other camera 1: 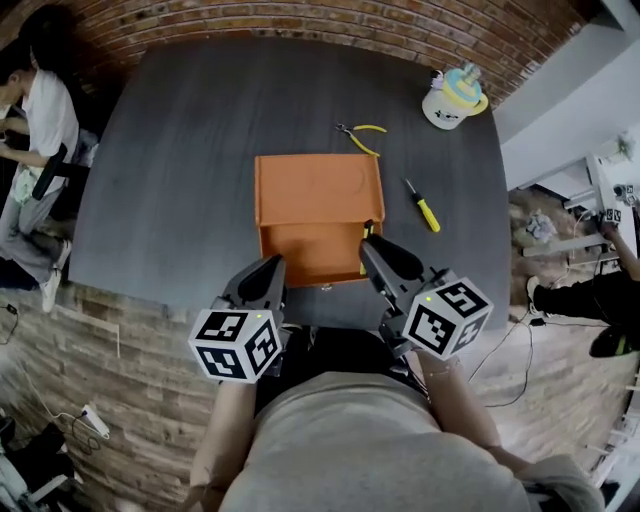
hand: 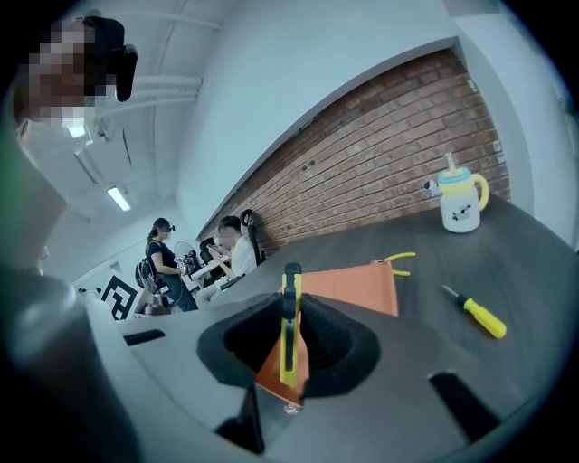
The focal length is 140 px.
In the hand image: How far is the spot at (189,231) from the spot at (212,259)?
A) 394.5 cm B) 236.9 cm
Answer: B
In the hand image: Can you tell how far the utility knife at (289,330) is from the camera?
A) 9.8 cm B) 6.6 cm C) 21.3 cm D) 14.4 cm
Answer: A
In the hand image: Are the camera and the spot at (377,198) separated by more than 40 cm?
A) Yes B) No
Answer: A
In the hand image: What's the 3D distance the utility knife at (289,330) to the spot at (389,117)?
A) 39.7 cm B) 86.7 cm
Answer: B
